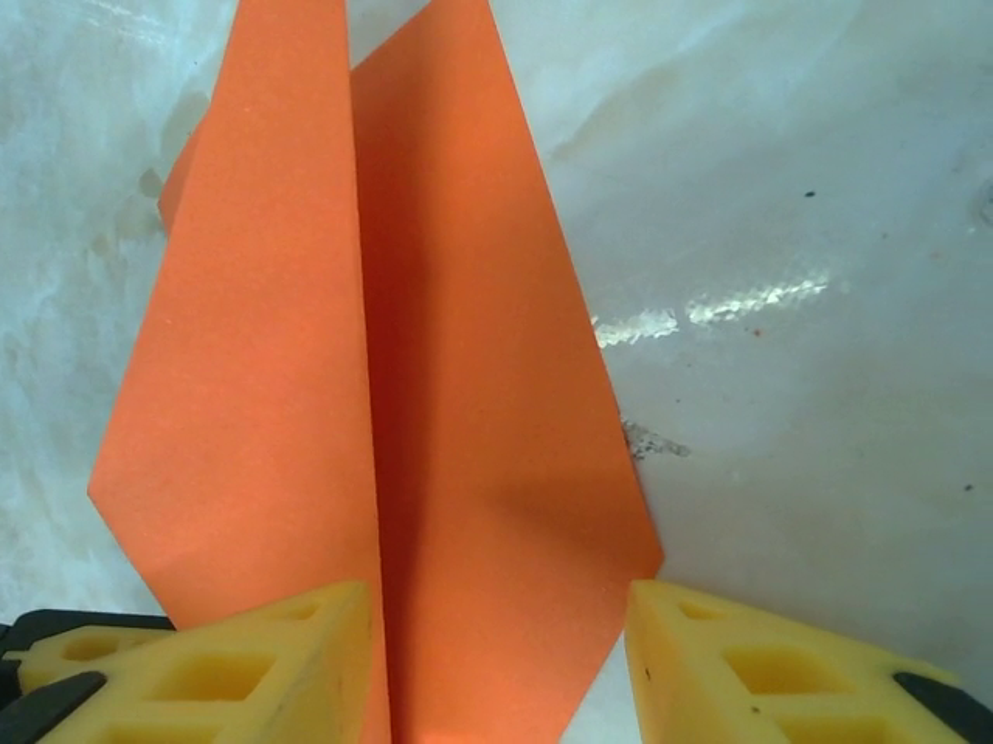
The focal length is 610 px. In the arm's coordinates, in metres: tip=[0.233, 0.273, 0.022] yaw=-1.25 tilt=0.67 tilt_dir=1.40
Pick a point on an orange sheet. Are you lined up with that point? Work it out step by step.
Orange sheet: pixel (515, 527)
Going straight down, the gripper lands at: (547, 573)
Error right in the picture ≈ -0.006 m
Error up in the picture ≈ 0.007 m
Picture right, in the arm's axes = (cos(yaw), sin(yaw)) = (cos(-1.25), sin(-1.25)) = (0.315, -0.949)
Picture up, in the arm's axes = (-sin(yaw), cos(yaw)) = (0.949, 0.315)
Move = error right × picture right + error up × picture up = -0.006 × (0.315, -0.949) + 0.007 × (0.949, 0.315) = (0.005, 0.008) m
New position = tip + move = (0.233, 0.273) + (0.005, 0.008) = (0.238, 0.281) m
Distance to move = √(0.005² + 0.008²) = 0.009 m
Lined up (within 0.02 m)? 0.009 < 0.02, so yes
